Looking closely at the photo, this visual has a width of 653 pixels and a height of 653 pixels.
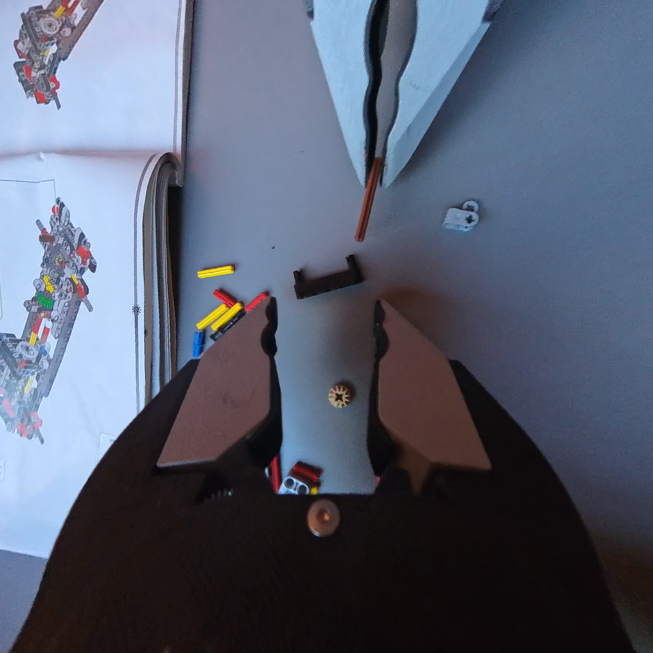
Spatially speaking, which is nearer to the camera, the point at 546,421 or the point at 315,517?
the point at 315,517

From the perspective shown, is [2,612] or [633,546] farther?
[2,612]

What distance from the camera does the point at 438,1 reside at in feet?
0.288

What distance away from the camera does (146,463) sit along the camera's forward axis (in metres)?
0.062

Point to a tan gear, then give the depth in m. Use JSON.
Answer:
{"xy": [341, 396], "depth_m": 0.157}

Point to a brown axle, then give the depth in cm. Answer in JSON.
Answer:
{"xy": [367, 205], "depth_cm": 13.8}

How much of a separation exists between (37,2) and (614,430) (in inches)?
17.78

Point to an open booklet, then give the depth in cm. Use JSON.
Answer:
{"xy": [88, 141], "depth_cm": 18.5}

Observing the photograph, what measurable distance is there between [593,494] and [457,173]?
17.7 centimetres

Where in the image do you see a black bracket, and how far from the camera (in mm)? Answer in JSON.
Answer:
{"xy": [327, 282], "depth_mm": 155}

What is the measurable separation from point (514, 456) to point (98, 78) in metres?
0.305

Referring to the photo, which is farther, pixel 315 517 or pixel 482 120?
pixel 482 120

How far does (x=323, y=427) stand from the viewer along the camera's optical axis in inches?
6.29

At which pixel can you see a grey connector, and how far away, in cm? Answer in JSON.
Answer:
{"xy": [461, 216], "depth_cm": 14.2}

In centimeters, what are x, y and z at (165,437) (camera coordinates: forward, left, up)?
(6.8, 4.0, -2.7)

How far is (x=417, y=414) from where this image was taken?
0.074 metres

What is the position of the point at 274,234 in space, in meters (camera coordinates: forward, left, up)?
(0.167, 0.031, 0.056)

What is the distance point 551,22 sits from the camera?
142 millimetres

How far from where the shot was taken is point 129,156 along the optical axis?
0.542 ft

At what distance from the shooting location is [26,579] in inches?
7.55

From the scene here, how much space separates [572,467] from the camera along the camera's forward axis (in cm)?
13.7

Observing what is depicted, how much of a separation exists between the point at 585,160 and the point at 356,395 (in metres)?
0.169
